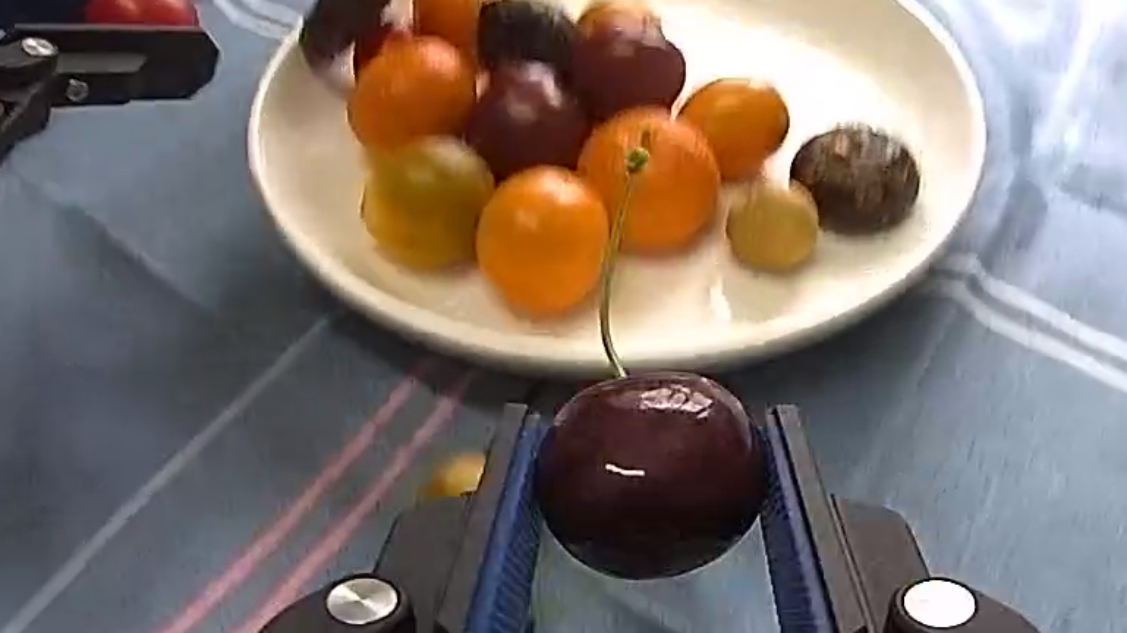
Using column numbers that increase to the right, is the column of the dark red cherry at <652, 498> the bigger number compared with the tomato at <139, 0>? Yes.
Does moving the tomato at <139, 0> to the image centre require decreasing its x-coordinate? No.
If the two were slid sideways, each keeping its distance from the camera, until they overlapped in the picture, which of the tomato at <139, 0> or the dark red cherry at <652, 498> would be partly hidden? The tomato.
For a person standing where the camera is and facing the same way, which hand, right or left, is nearer to the plate at <921, 73>? Right.
